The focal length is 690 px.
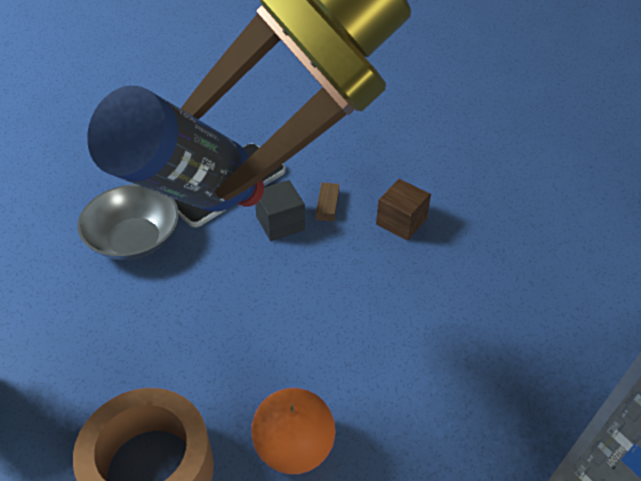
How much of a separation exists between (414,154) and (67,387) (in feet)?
1.635

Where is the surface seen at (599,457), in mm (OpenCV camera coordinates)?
(214, 167, 530)

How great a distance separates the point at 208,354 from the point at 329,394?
5.03 inches

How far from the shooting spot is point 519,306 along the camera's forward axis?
726 millimetres

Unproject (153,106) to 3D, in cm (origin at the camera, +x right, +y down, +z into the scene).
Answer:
(-10.3, -8.2, 42.5)

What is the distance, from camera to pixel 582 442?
54.1cm

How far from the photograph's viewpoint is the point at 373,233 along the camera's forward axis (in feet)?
2.606

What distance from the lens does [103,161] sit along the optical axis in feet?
1.421

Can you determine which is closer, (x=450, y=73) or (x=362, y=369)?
(x=362, y=369)

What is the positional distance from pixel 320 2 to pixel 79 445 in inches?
15.65

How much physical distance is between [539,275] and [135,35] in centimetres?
71.0

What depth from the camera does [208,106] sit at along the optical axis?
0.514 meters

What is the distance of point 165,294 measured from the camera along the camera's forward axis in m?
0.732

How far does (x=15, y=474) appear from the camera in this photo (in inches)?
23.50

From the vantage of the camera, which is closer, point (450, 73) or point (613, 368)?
point (613, 368)

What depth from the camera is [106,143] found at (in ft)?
1.424
